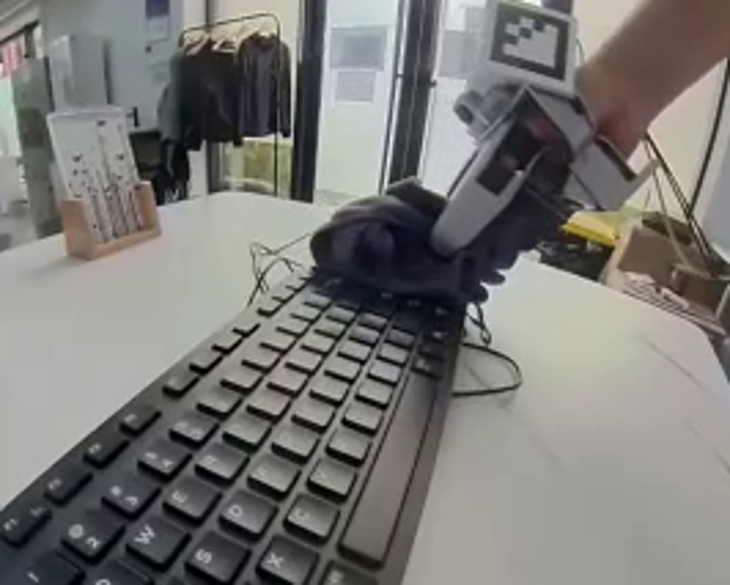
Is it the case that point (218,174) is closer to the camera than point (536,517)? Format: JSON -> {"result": false}
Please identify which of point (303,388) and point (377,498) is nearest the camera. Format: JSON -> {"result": "point (377,498)"}
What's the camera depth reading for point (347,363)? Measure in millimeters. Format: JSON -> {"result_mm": 204}
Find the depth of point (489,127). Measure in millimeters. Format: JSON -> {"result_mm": 320}
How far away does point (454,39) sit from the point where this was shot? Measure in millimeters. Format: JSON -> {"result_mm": 2598}
